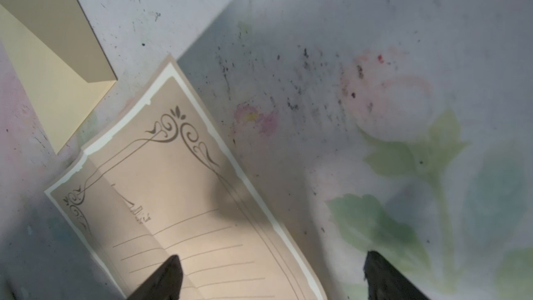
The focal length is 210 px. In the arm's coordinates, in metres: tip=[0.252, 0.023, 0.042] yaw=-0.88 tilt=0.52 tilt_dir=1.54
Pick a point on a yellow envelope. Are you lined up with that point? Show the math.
Yellow envelope: at (50, 85)
Where the gripper would land: (289, 229)
Gap right in the picture ≈ -0.220 m
Gap up in the picture ≈ 0.087 m
Picture right, in the arm's axes = (cos(yaw), sin(yaw)) = (cos(-0.88), sin(-0.88)) = (0.637, -0.771)
Picture up, in the arm's axes = (-sin(yaw), cos(yaw)) = (0.771, 0.637)
Move = gap right × picture right + gap up × picture up = -0.220 × (0.637, -0.771) + 0.087 × (0.771, 0.637) = (-0.073, 0.225) m
New position = tip + move = (0.252, 0.023) + (-0.073, 0.225) = (0.179, 0.248) m
Distance to move = √((-0.073)² + 0.225²) = 0.237 m
Lined up (within 0.02 m)? 0.237 ≥ 0.02, so no
